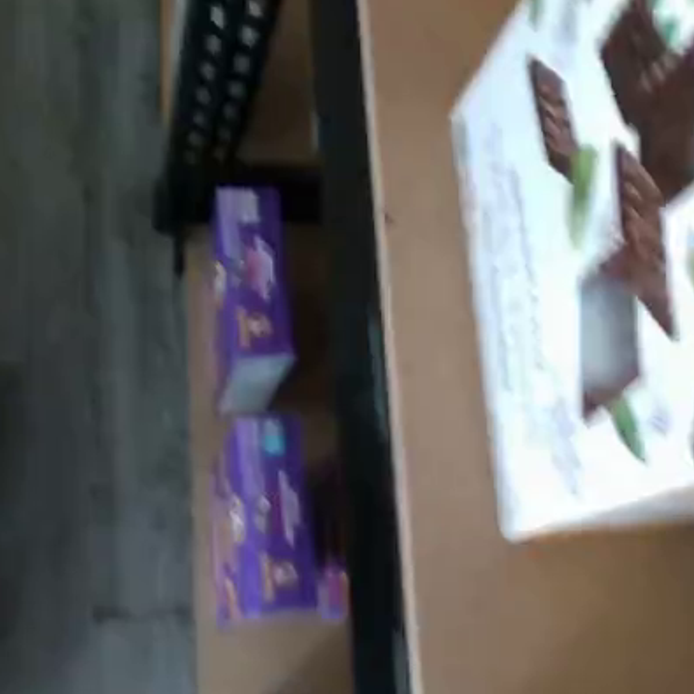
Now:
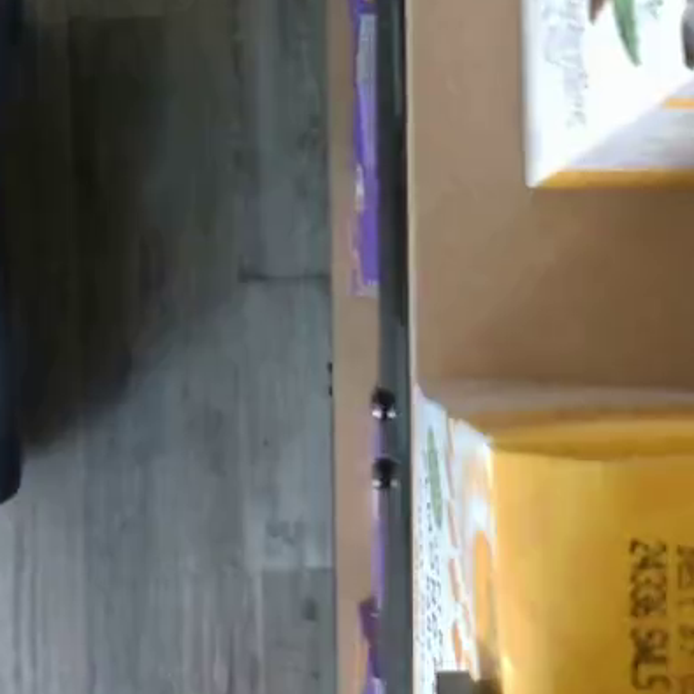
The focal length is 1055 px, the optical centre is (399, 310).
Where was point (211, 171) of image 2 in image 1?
[67, 509]
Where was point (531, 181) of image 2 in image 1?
[509, 531]
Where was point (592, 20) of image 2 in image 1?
[585, 422]
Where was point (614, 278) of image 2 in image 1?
[584, 615]
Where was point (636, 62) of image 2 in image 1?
[642, 461]
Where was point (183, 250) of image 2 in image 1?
[35, 594]
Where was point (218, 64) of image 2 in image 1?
[76, 403]
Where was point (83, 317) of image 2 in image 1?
out of view
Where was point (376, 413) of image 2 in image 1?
out of view
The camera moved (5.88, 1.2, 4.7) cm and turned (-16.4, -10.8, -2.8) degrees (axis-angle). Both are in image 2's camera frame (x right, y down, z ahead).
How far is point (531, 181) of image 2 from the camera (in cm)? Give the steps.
Match in image 1: (509, 531)
Lens distortion: small
Corrected for the turn = (509, 531) rotated by (16.4, 10.8, 2.8) degrees = (710, 238)
Parallax in x = 710 - 531 = 179 px
Pixels from centre = 710 - 399 = 311 px
Depth = (focal length * move right - pixels from centre * move ahead) / parallax = (1055 * 5.88 - 311 * 4.7) / 179 = (6203.4 - 1461.7) / 179 = 4741.7 / 179 = 26.5 cm
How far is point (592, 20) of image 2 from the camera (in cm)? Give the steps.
Match in image 1: (585, 422)
Lens distortion: small
Corrected for the turn = (585, 422) rotated by (16.4, 10.8, 2.8) degrees = (805, 129)
Parallax in x = 805 - 592 = 213 px
Pixels from centre = 805 - 399 = 406 px
Depth = (focal length * move right - pixels from centre * move ahead) / parallax = (1055 * 5.88 - 406 * 4.7) / 213 = (6203.4 - 1908.2) / 213 = 4295.2 / 213 = 20.2 cm
